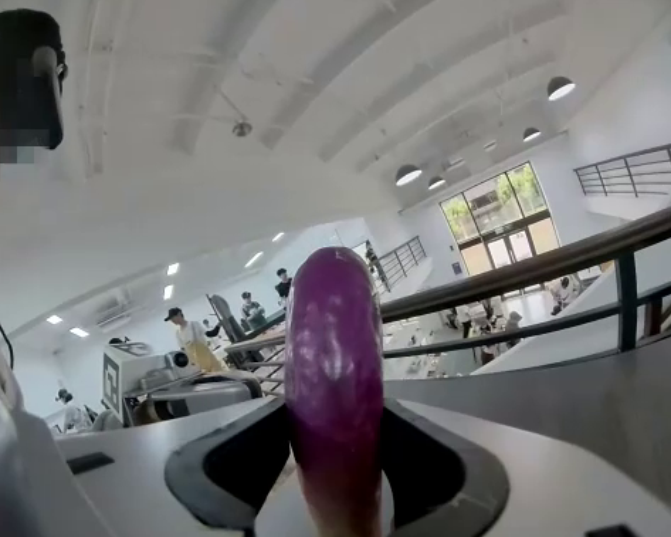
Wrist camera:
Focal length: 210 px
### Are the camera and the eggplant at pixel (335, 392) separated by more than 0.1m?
No.

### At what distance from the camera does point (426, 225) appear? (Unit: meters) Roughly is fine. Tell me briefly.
The camera's distance to point (426, 225) comes out to 6.8m.

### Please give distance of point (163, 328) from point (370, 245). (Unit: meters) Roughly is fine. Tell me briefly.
Point (370, 245) lies at a distance from point (163, 328) of about 6.1m.

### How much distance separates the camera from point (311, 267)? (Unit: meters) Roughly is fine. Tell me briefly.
The camera's distance to point (311, 267) comes out to 0.1m.

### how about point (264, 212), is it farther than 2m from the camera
Yes.

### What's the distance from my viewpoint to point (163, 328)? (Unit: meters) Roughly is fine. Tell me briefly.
The depth of point (163, 328) is 4.7m.

